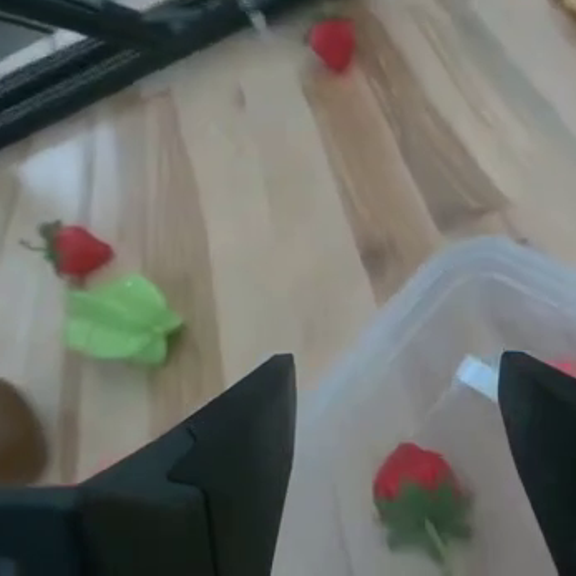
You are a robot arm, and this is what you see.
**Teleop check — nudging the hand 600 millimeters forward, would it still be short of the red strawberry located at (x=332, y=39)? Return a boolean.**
false

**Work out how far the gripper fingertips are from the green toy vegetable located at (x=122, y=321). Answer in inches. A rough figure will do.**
8 inches

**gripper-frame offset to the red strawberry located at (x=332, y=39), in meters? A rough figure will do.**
0.02 meters left, 0.08 meters up, 0.32 meters forward

